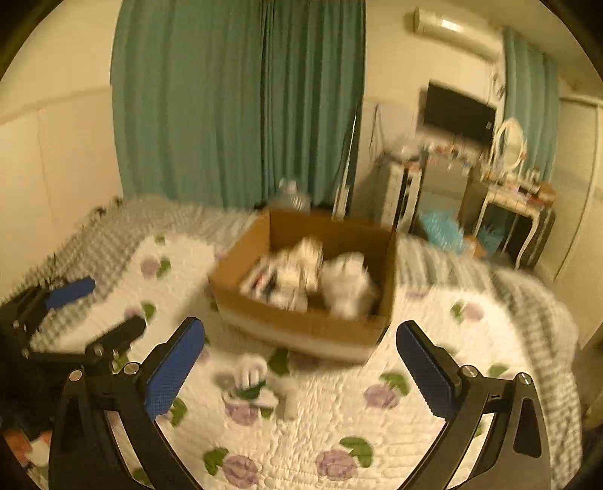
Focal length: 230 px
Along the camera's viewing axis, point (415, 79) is 1.3m out.
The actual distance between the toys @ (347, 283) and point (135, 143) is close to 1.0m.
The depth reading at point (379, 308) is 0.3m.
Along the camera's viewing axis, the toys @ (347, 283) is 0.3m out.
